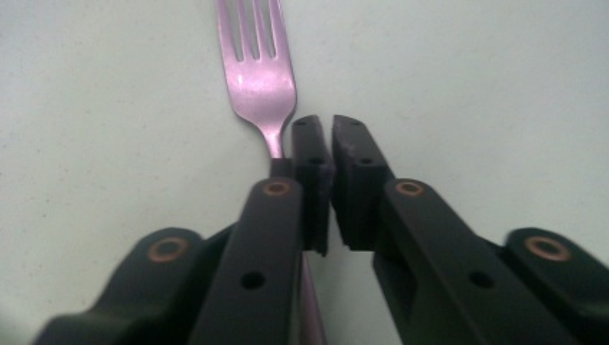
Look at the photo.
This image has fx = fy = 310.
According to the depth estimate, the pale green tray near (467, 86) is 13.0 centimetres from the camera.
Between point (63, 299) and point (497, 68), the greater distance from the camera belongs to point (497, 68).
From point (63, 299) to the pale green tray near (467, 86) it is 16.8 centimetres.
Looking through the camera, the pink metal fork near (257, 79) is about 11.5 centimetres away.
